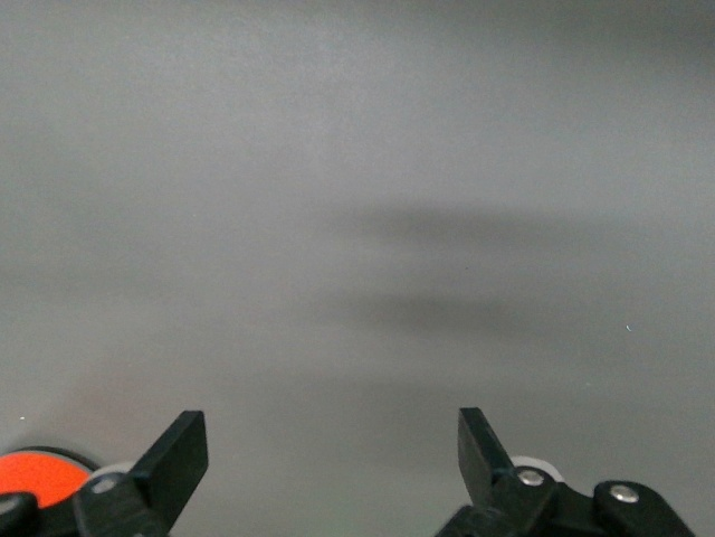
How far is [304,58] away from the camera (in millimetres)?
392

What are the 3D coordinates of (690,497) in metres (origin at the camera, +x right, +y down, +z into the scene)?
(0.413, 0.280, 0.539)

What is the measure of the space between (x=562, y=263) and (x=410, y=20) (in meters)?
0.277

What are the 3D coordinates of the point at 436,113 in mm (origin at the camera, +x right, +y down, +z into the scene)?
(70, -149, 403)

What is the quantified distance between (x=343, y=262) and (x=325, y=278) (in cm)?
2.6

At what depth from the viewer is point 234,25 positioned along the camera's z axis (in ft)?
1.264

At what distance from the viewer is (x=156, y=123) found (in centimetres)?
41.5

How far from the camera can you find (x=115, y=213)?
445 millimetres

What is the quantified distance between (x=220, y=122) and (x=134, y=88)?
0.085 metres

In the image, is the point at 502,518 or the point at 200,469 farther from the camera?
the point at 200,469

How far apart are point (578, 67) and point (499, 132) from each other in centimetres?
8.6

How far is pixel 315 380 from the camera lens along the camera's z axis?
0.501 metres

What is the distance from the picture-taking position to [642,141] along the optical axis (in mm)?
405

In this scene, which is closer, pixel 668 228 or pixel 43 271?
pixel 668 228

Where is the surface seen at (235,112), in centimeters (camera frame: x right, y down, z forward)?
(-11.9, -15.2, 40.9)

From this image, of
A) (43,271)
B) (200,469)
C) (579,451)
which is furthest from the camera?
(579,451)

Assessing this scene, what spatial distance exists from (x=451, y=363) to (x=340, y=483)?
0.220 metres

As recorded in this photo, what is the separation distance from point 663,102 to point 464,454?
1.347ft

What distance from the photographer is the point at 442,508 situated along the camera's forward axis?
559 mm

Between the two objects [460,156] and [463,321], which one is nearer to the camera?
[460,156]

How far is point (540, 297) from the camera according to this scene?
0.459 metres

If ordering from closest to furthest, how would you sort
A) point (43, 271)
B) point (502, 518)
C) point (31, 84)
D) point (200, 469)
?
point (502, 518)
point (200, 469)
point (31, 84)
point (43, 271)

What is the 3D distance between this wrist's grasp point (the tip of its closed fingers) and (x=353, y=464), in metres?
0.415

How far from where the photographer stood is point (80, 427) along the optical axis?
0.537 meters

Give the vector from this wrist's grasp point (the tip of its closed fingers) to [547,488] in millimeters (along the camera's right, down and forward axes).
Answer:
(55, -11, -62)

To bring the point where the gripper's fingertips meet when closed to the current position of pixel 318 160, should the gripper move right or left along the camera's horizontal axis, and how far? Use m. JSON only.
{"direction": "left", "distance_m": 0.031}

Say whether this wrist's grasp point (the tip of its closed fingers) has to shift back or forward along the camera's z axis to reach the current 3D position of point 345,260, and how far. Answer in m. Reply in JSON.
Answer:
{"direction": "forward", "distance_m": 0.288}
